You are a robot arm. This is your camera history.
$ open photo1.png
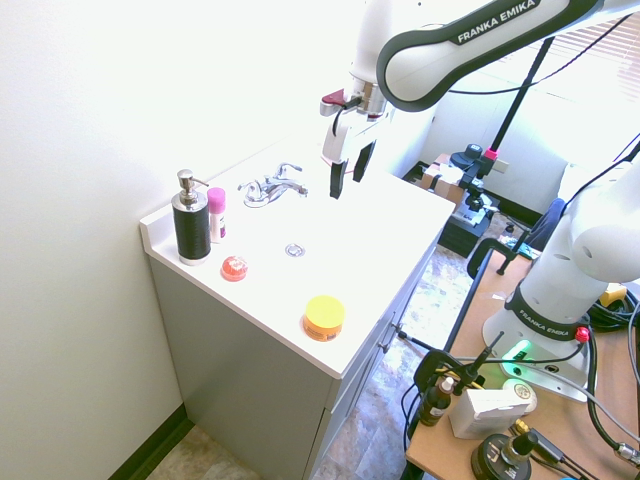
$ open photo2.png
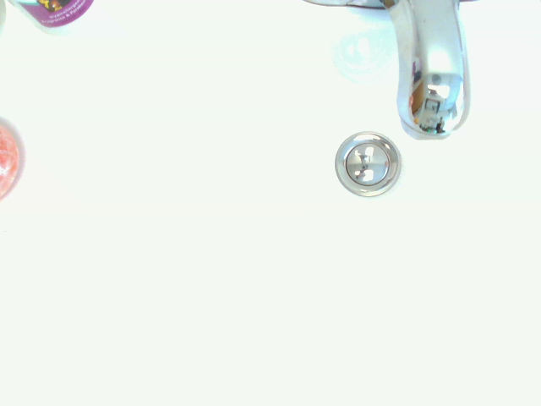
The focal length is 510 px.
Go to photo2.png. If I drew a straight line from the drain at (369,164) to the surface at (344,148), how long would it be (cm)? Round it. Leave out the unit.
3

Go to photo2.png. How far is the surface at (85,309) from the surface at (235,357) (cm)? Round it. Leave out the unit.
15

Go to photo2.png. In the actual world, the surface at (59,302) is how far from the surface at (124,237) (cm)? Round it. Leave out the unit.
9

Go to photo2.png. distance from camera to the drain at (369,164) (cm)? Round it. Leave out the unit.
47

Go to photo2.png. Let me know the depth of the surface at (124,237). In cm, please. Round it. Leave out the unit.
49

